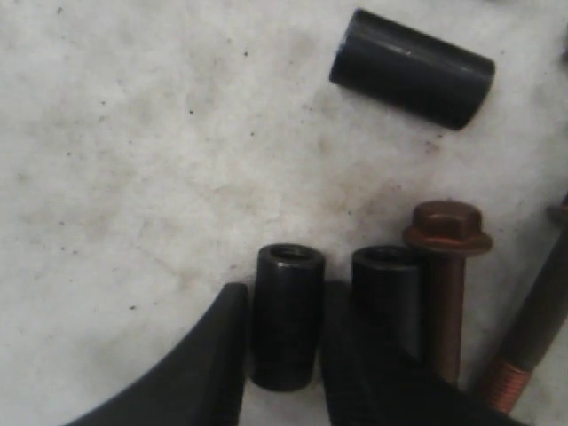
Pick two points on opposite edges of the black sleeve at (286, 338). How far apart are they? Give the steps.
Actual size: about 3.7 cm
Edge pixels: (284, 392), (290, 244)
Apparent size = sqrt((290 - 284)^2 + (392 - 244)^2) = 148 px
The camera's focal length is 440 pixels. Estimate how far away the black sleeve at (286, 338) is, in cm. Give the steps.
Depth = focal length * actual size / apparent size = 440 * 3.7 / 148 = 11.0 cm
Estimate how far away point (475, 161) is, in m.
0.112
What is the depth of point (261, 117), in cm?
11.5
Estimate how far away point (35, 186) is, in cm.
12.3
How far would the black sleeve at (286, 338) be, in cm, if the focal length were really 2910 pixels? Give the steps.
Depth = focal length * actual size / apparent size = 2910 * 3.7 / 148 = 72.8 cm
